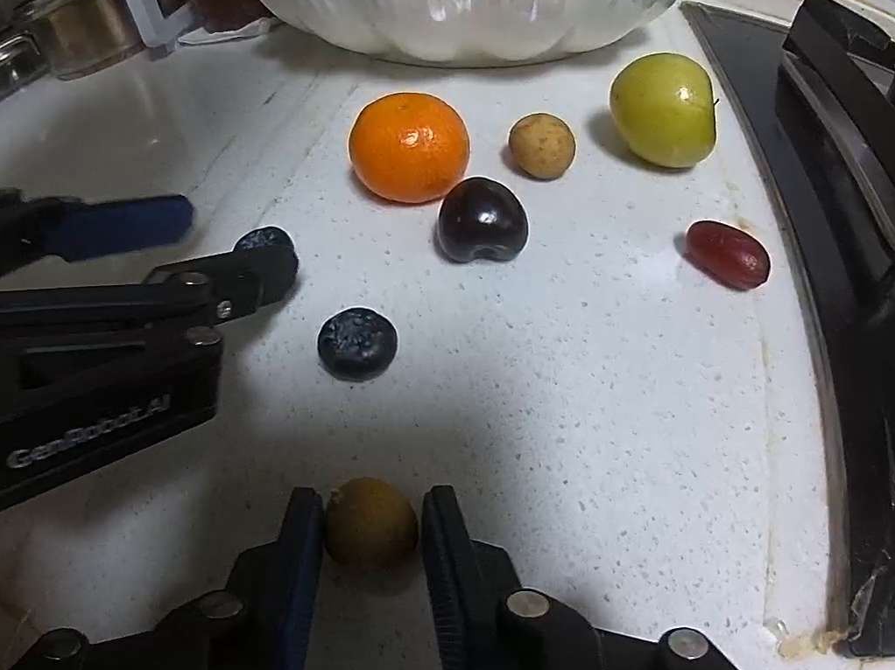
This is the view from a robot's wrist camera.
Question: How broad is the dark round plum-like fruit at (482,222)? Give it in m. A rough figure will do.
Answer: 0.03 metres wide.

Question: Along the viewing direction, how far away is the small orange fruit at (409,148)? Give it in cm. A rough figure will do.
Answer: Approximately 18 centimetres.

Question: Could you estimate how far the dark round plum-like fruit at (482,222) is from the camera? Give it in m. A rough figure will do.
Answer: The dark round plum-like fruit at (482,222) sits about 0.16 metres away.

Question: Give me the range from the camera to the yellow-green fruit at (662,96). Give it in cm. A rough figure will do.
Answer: Close to 16 centimetres.

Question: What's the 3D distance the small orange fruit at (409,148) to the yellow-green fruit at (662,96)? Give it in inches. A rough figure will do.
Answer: Around 4 inches, point to point.

